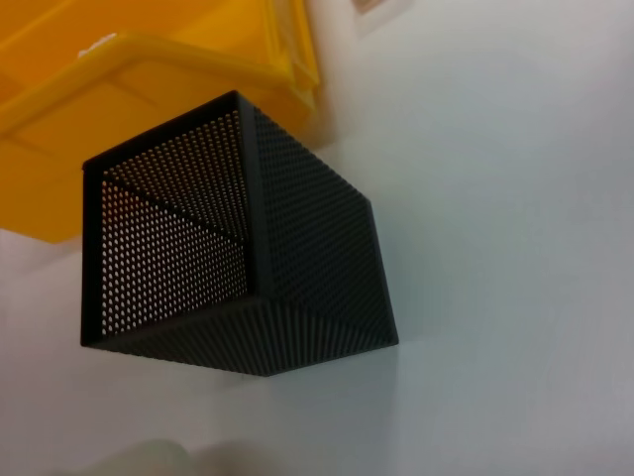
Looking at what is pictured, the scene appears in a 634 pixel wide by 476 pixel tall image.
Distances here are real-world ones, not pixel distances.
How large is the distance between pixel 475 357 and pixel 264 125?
126mm

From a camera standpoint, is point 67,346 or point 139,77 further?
point 67,346

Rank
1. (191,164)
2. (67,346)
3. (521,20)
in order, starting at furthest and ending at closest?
(67,346)
(521,20)
(191,164)

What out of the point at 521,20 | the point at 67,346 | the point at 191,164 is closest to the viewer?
the point at 191,164

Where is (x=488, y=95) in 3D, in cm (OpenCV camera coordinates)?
(8.1, -6.6, 27.8)

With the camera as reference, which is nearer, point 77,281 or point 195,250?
point 195,250

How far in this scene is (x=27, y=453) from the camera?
35.4cm

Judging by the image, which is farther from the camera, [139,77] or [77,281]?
[77,281]

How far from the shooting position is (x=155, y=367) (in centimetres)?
32.6

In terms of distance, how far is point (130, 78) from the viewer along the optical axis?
25.1 centimetres

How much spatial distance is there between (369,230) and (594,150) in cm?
9.8

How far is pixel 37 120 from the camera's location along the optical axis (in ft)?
0.865

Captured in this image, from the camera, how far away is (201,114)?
0.698ft

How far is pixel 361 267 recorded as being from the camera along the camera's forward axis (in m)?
0.251

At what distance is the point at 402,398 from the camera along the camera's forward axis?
0.256 metres

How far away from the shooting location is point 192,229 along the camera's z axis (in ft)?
0.867

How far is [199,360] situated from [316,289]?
5.9 cm

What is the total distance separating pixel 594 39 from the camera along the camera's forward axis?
262 millimetres

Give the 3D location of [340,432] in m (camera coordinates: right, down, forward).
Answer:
(0.013, 0.084, 0.265)

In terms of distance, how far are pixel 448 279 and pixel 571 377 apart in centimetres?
6.1

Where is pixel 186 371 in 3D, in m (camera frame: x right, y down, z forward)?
(-0.064, 0.068, 0.315)

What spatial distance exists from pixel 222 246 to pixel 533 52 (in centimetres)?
16.6
